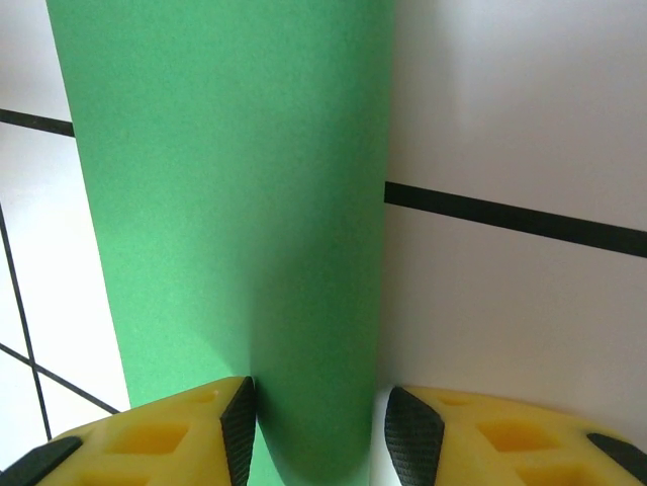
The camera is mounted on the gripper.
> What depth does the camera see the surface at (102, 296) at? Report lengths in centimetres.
approximately 12cm
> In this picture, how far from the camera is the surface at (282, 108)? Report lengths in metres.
approximately 0.07m
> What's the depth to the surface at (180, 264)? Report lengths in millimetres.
approximately 97mm
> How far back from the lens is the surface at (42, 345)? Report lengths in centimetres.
approximately 15cm
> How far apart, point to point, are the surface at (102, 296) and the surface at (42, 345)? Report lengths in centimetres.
approximately 5cm
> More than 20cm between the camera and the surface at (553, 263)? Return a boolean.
false
